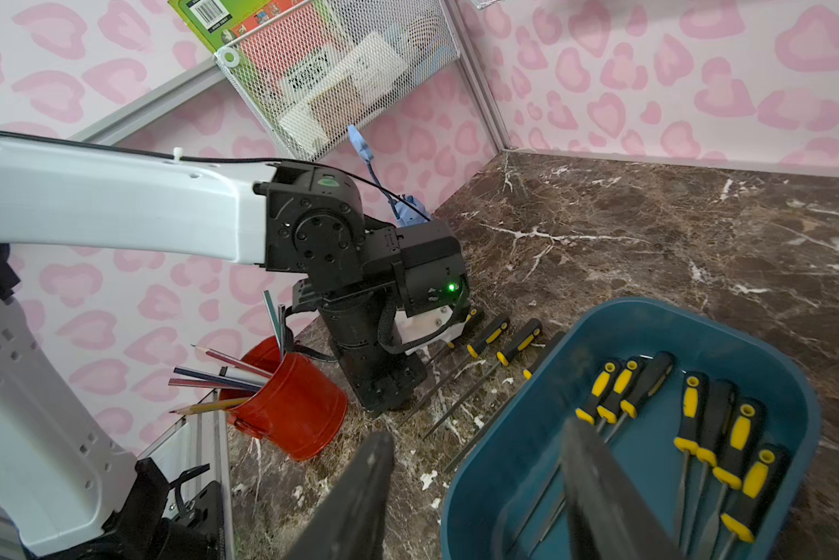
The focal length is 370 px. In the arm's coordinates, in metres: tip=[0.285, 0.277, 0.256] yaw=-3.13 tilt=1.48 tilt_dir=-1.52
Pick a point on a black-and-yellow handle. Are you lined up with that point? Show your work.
Black-and-yellow handle: pixel (743, 518)
Going straight down, the gripper lands: below the image
Gap right in the image ≈ 0.082 m
Gap up in the image ≈ 0.059 m
Image right, in the arm's axes = (cos(yaw), sin(yaw)) = (cos(-3.13), sin(-3.13)) = (-1.000, -0.012)
Image up, in the arm's axes = (-sin(yaw), cos(yaw)) = (0.012, -1.000)
Move = gap right × image right + gap up × image up = 0.082 × (-1.000, -0.012) + 0.059 × (0.012, -1.000) = (-0.081, -0.060) m
Goal = tip + move = (0.285, 0.277) + (-0.081, -0.060) = (0.204, 0.217) m
Length of the move = √((-0.081)² + (-0.060)²) = 0.101 m
Lined up (within 0.02 m)? 0.101 ≥ 0.02, so no
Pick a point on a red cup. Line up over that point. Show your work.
Red cup: pixel (296, 412)
Going straight down, the gripper lands: below the image
Gap right in the image ≈ -0.308 m
Gap up in the image ≈ 0.208 m
Image right, in the arm's axes = (cos(yaw), sin(yaw)) = (cos(-3.13), sin(-3.13)) = (-1.000, -0.012)
Image up, in the arm's axes = (-sin(yaw), cos(yaw)) = (0.012, -1.000)
Move = gap right × image right + gap up × image up = -0.308 × (-1.000, -0.012) + 0.208 × (0.012, -1.000) = (0.310, -0.204) m
Goal = tip + move = (0.285, 0.277) + (0.310, -0.204) = (0.595, 0.073) m
Length of the move = √(0.310² + (-0.204)²) = 0.371 m
Lined up before the move (within 0.02 m)? 0.371 ≥ 0.02, so no
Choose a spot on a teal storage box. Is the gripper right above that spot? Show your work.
Teal storage box: pixel (633, 326)
Going straight down, the gripper lands: below the image
Gap right in the image ≈ 0.069 m
Gap up in the image ≈ 0.196 m
Image right, in the arm's axes = (cos(yaw), sin(yaw)) = (cos(-3.13), sin(-3.13)) = (-1.000, -0.012)
Image up, in the arm's axes = (-sin(yaw), cos(yaw)) = (0.012, -1.000)
Move = gap right × image right + gap up × image up = 0.069 × (-1.000, -0.012) + 0.196 × (0.012, -1.000) = (-0.067, -0.197) m
Goal = tip + move = (0.285, 0.277) + (-0.067, -0.197) = (0.218, 0.080) m
Length of the move = √((-0.067)² + (-0.197)²) = 0.208 m
Lined up (within 0.02 m)? 0.208 ≥ 0.02, so no
